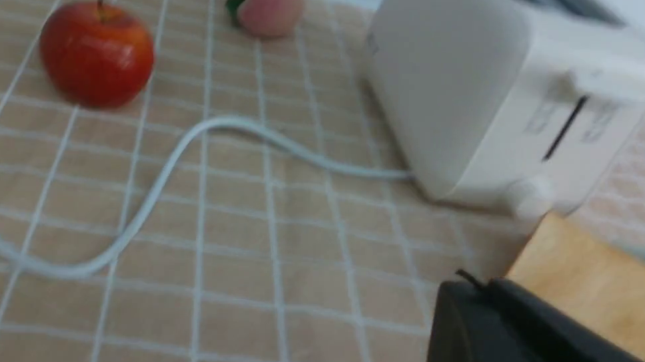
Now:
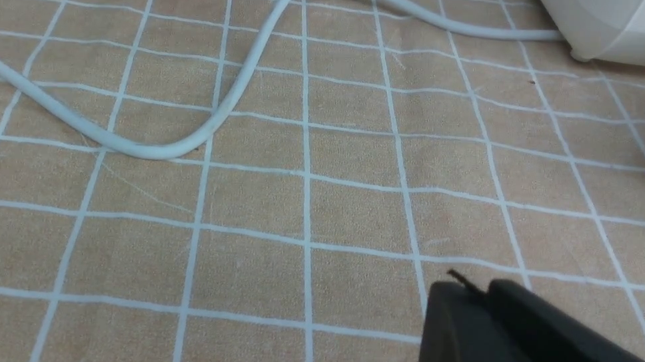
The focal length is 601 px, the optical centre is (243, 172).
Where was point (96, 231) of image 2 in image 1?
[9, 341]
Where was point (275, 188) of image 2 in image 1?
[169, 305]
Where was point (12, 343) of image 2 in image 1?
out of view
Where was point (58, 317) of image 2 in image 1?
out of view
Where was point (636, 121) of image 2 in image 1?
[470, 252]
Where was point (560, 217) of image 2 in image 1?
[404, 333]
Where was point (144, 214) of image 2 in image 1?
[51, 328]
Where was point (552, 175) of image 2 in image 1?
[400, 296]
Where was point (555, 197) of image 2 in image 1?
[402, 315]
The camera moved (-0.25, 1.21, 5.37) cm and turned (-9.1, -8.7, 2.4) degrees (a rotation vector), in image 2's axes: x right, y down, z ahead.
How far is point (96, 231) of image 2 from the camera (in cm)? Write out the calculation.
Same point in image 1: (9, 341)
Lens distortion: small
With the camera's turn undone = (9, 341) rotated by (9.1, 8.7, -2.4) degrees = (119, 243)
Parallax in x = 119 - 96 = 23 px
Pixels from centre = 119 - 243 = -124 px
Depth = (focal length × move right - pixels from centre × move ahead) / parallax = (601 × (-0.25) - (-124) × 5.37) / 23 = (-150.25 - (-665.88)) / 23 = 515.63 / 23 = 22.4 cm
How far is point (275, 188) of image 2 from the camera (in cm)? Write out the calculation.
Same point in image 1: (169, 305)
Lens distortion: small
With the camera's turn undone = (169, 305) rotated by (9.1, 8.7, -2.4) degrees = (265, 208)
Parallax in y = 208 - 188 = 20 px
Pixels from centre = 208 - 172 = 36 px
Depth = (focal length × move down - pixels from centre × move ahead) / parallax = (601 × 1.21 - 36 × 5.37) / 20 = (727.21 - 193.32) / 20 = 533.89 / 20 = 26.7 cm
